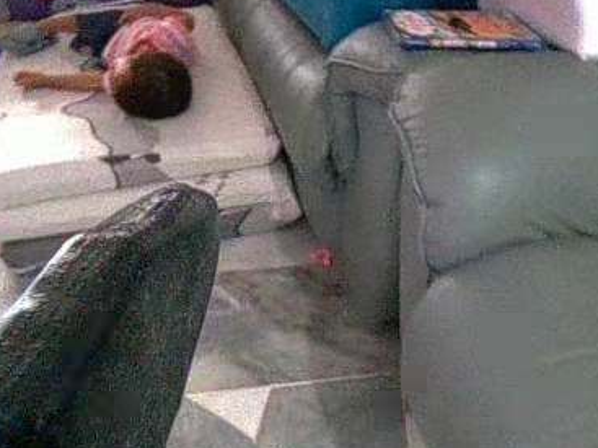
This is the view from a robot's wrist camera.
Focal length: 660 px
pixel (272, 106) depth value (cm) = 119.0
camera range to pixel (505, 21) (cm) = 78.6
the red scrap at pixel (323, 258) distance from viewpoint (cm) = 124.0
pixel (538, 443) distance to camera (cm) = 49.4
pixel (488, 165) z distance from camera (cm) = 61.2
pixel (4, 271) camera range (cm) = 126.6
